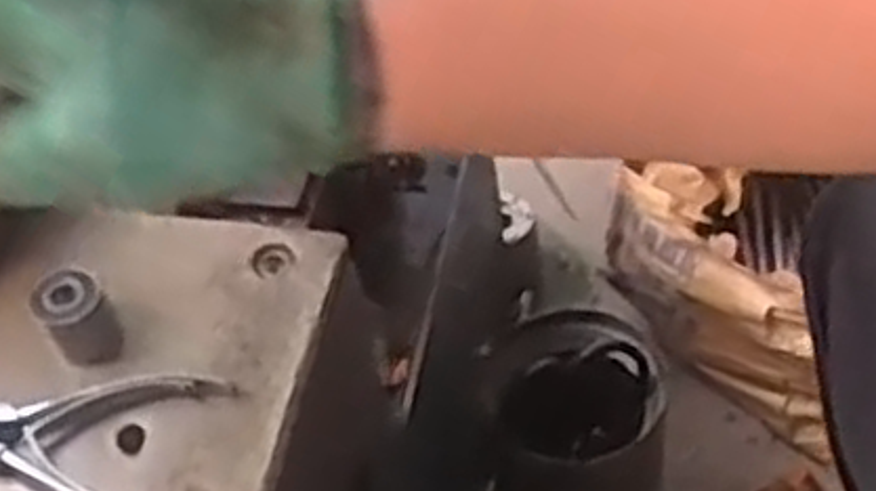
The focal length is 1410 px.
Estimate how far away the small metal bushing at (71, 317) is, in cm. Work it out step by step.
Edge pixels: (48, 274), (112, 364)
Physical size ≈ 4.7 cm
Size in the image = √((112 − 48)² + (364 − 274)²) = 110 px
Depth = focal length × physical size ÷ size in the image = 1410 × 4.7 ÷ 110 = 60.2 cm
